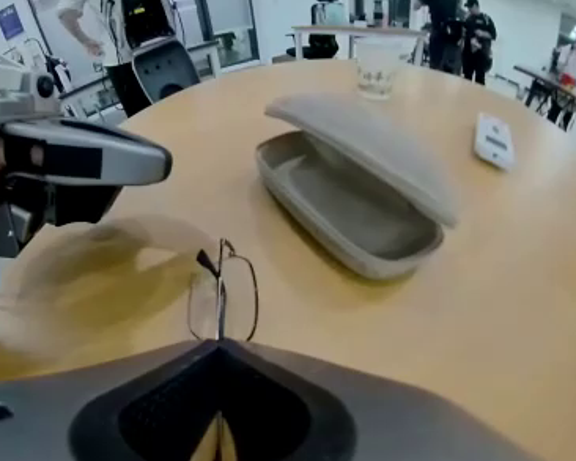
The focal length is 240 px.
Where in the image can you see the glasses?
[224, 291]

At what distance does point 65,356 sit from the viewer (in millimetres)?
103

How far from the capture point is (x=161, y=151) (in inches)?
4.97

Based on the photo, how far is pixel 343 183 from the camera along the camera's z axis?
215 millimetres

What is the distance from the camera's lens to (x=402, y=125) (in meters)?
0.308

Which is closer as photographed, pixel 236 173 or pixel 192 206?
pixel 192 206

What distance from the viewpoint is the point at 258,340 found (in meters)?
0.130

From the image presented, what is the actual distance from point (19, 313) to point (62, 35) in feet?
14.524

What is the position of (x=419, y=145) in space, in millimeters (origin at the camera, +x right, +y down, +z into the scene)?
(161, -98, 273)

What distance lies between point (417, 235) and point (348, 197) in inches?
2.50

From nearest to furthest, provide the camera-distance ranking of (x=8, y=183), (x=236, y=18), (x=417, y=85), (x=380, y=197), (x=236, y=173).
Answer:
(x=8, y=183)
(x=380, y=197)
(x=236, y=173)
(x=417, y=85)
(x=236, y=18)

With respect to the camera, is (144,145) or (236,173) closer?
(144,145)

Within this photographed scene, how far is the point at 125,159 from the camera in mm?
111

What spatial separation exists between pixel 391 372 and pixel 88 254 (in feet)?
0.792

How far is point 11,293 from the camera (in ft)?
0.393

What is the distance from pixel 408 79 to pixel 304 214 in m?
0.516

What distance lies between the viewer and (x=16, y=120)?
0.071m

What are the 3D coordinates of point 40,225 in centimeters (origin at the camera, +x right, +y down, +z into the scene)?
(-18.7, -0.2, 11.7)
